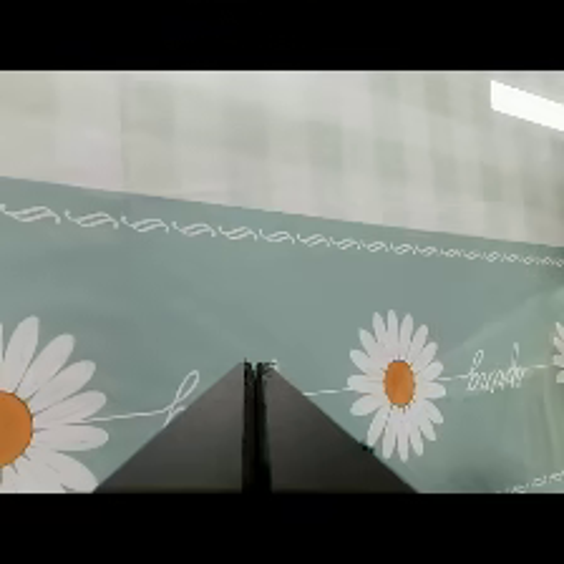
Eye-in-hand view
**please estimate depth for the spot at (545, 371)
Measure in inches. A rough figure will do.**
25 in

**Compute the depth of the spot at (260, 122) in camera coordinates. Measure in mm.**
437 mm

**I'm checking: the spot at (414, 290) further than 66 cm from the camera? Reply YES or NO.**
NO

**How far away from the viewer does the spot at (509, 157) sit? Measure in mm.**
651 mm

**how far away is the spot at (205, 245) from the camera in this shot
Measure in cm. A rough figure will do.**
39 cm

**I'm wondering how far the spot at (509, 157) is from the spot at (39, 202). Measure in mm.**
512 mm

